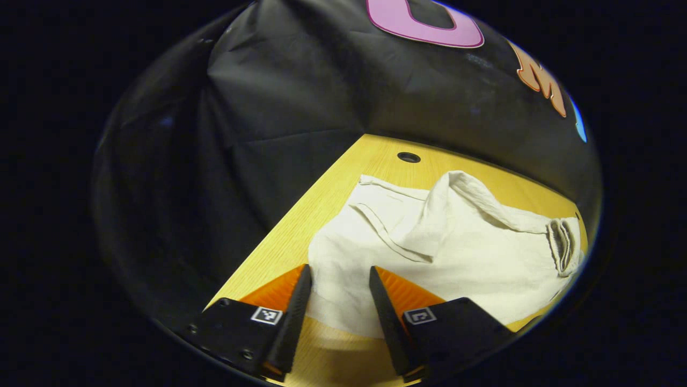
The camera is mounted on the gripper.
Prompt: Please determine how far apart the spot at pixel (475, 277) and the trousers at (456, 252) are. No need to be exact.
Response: About 4 centimetres, straight-line.

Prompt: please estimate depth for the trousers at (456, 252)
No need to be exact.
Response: Depth: 14 centimetres.

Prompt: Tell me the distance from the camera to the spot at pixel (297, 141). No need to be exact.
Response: 42 centimetres from the camera.

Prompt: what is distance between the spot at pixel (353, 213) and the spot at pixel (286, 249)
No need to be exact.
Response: Best guess: 9 centimetres.

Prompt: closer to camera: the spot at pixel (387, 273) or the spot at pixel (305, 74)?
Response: The spot at pixel (387, 273).

